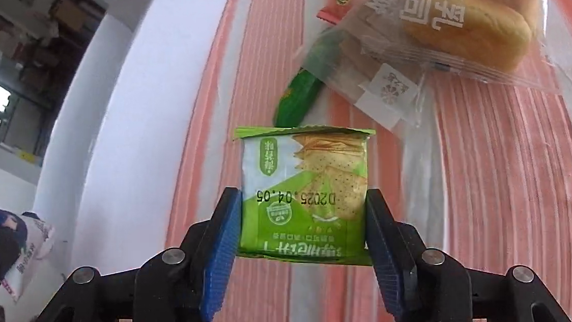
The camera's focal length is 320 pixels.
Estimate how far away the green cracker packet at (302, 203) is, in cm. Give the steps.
Actual size ≈ 5.0 cm
Edge pixels: (300, 262), (306, 125)
Apparent size = √((306 − 300)² + (262 − 125)²) = 137 px
Depth = focal length × actual size ÷ apparent size = 320 × 5.0 ÷ 137 = 11.7 cm
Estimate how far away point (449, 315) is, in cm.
5.2
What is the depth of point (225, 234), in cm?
8.7
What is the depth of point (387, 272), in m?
0.076
